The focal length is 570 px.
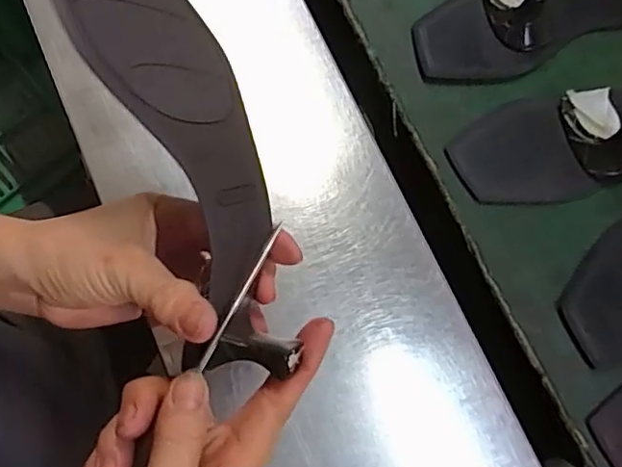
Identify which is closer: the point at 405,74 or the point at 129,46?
the point at 129,46

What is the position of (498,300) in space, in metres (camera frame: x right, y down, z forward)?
(0.133, 0.048, 0.426)

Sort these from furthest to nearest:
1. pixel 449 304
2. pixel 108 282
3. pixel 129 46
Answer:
pixel 449 304 > pixel 108 282 > pixel 129 46

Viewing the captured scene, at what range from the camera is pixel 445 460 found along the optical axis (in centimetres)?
37.3

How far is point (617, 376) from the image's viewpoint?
1.391 feet

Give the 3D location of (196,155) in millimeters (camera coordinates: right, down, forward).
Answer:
(-51, -34, 245)

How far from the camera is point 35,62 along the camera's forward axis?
64.0cm

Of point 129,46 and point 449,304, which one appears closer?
point 129,46

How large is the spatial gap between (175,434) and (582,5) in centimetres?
46.2

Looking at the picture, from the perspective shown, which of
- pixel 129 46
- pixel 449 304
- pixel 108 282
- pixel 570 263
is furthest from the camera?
pixel 570 263

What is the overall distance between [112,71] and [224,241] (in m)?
0.086

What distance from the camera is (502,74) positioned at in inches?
18.26

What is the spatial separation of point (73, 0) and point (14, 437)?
0.225m

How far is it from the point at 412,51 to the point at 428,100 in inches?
1.66

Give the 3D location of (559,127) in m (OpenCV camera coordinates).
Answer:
(0.190, -0.082, 0.460)

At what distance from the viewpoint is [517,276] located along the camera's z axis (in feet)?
1.418

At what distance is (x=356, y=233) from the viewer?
1.309 feet

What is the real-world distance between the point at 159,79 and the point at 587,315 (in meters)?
0.347

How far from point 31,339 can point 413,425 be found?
27.8 cm

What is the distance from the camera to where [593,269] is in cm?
44.1

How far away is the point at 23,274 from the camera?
0.264 m

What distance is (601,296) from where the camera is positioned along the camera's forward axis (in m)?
0.437

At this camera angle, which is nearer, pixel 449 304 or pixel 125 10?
pixel 125 10
